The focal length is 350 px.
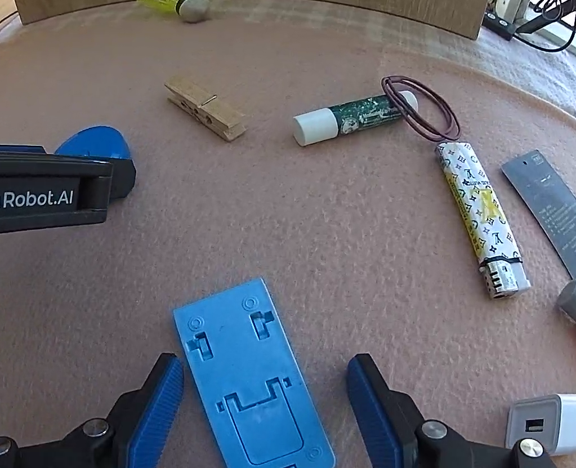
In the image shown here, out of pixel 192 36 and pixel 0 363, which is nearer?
pixel 0 363

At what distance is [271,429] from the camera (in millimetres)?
107

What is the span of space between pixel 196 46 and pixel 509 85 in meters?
0.23

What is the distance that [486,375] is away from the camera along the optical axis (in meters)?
0.12

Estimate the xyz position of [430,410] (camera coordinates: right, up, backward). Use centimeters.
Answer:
(5.6, -6.5, -11.2)

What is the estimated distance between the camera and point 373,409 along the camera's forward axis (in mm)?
87

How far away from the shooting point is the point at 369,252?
5.65 inches

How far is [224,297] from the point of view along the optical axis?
12.9cm

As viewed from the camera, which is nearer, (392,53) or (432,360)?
(432,360)

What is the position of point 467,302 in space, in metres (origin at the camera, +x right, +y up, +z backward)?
(0.077, -0.027, -0.132)

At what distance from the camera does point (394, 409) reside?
82 mm

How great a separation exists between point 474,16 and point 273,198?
0.26 m

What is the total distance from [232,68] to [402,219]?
0.14 m

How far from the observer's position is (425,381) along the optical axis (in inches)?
4.62

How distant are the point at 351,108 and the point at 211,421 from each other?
0.15m

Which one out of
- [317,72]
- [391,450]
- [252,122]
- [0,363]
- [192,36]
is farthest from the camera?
[192,36]

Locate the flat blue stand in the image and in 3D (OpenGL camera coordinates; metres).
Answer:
(257, 396), at (-0.010, -0.057, -0.112)

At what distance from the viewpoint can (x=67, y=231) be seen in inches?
5.88
